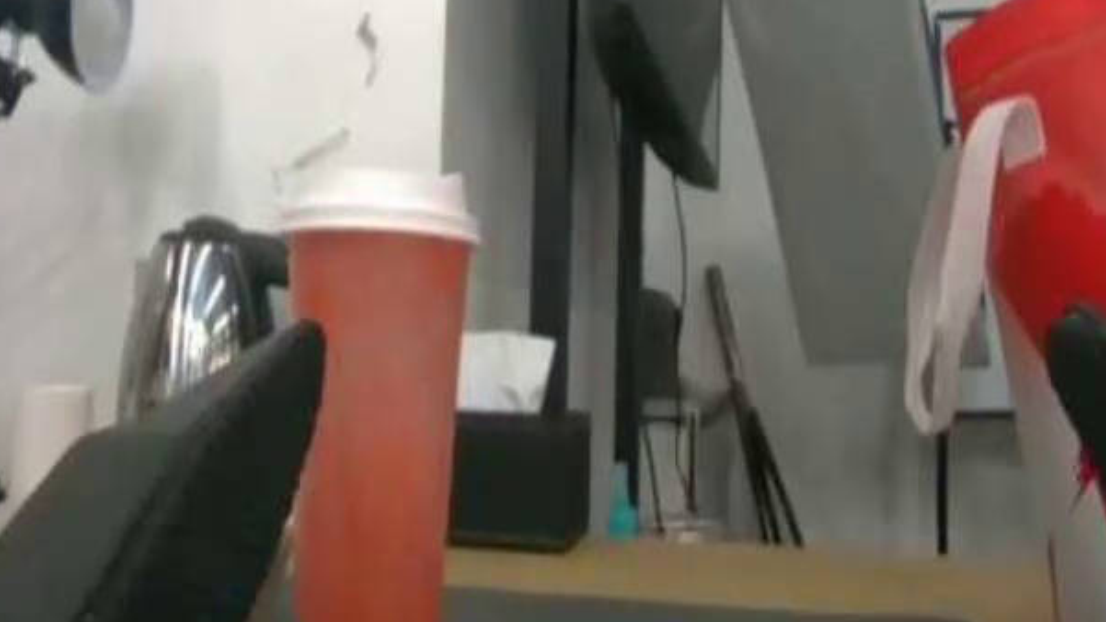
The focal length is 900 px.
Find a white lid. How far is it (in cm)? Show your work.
Pixel: (343, 195)
Opposite edges: (293, 198), (466, 208)
Span in pixels = sqrt((466 - 293)**2 + (208 - 198)**2) = 173 px
Actual span ~ 7.0 cm
Distance = focal length * actual span / span in pixels = 900 * 7.0 / 173 = 36.4 cm
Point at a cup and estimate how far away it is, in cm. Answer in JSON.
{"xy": [385, 241], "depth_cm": 35.7}
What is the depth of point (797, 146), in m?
1.96
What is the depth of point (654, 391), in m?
2.01
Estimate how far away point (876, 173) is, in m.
1.83
